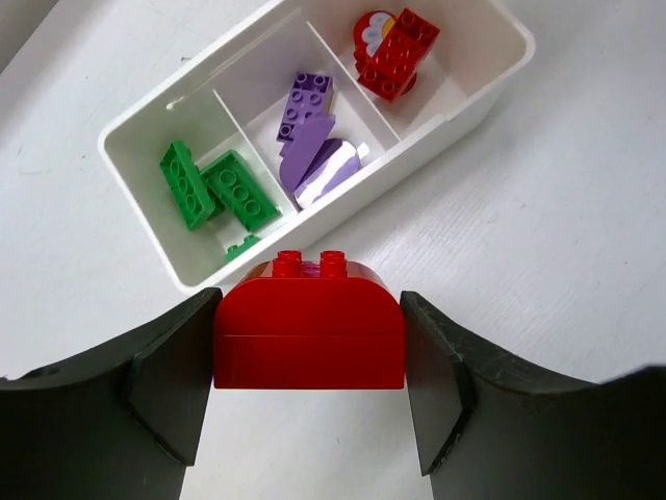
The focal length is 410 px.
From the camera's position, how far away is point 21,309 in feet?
1.289

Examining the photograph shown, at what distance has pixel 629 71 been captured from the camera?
0.322m

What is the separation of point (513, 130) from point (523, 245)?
0.311 feet

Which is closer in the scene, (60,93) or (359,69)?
(359,69)

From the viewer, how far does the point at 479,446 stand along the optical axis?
0.233 ft

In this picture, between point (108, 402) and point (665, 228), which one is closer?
point (108, 402)

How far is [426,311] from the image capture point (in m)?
0.119

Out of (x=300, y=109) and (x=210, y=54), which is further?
(x=300, y=109)

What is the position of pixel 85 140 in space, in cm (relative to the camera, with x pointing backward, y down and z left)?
(-40.4, -11.4, 23.9)

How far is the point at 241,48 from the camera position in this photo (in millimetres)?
292

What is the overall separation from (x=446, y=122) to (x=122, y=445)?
0.801 feet

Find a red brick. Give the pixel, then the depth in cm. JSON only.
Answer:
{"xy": [309, 332], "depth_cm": 13.3}

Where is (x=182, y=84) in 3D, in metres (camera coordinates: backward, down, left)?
(-0.290, -0.121, 0.102)

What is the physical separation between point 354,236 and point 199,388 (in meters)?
0.237

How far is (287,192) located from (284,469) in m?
0.224

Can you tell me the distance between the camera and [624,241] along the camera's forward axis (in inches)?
12.13

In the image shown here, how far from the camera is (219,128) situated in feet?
1.148

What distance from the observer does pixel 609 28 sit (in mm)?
329
